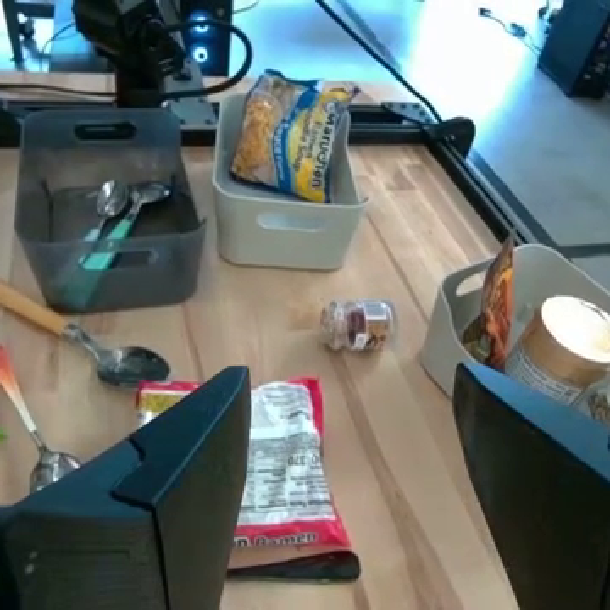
> After a 0.5 m push forward along its pointing axis, is the end effector still shy of the red-topped food packet at pixel <261, 449>?
no
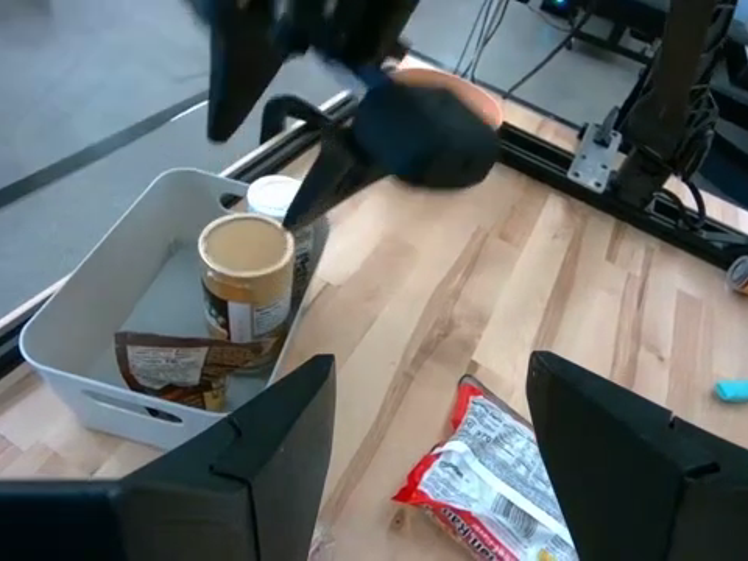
> After a 0.3 m push forward along its pointing axis, is the end effector still shy of the red snack pouch at pixel <499, 477>?
no
